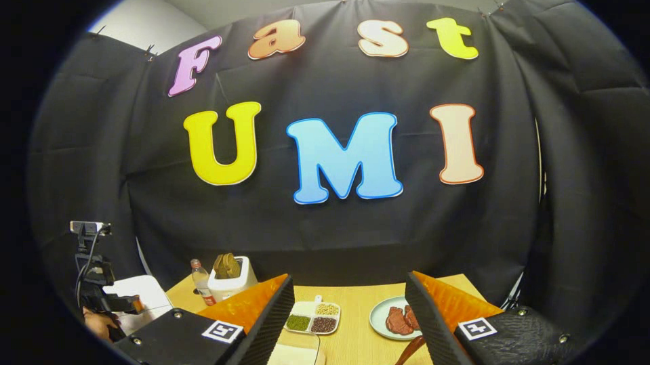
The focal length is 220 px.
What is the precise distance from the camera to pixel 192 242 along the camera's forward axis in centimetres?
73.5

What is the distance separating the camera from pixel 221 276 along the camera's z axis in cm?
51.7

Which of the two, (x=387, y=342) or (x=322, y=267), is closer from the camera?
(x=387, y=342)

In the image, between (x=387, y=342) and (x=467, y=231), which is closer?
(x=387, y=342)

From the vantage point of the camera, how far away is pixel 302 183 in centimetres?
67.4

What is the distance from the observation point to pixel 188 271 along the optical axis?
2.458ft

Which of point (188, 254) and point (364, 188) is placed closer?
point (364, 188)

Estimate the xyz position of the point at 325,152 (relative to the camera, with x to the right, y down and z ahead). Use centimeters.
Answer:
(-0.1, -10.6, 66.2)

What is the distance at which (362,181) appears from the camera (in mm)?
652

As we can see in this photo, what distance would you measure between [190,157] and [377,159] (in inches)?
26.64

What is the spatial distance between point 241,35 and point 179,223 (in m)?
0.921

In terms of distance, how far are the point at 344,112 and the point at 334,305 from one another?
0.674m

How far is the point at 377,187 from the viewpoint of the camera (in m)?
0.647

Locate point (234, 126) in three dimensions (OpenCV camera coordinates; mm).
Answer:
(-313, -217, 680)

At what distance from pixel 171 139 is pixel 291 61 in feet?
1.932

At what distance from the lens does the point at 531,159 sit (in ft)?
1.717

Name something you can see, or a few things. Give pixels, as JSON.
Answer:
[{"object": "cooker", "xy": [139, 296]}]

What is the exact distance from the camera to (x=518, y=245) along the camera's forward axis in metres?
0.541
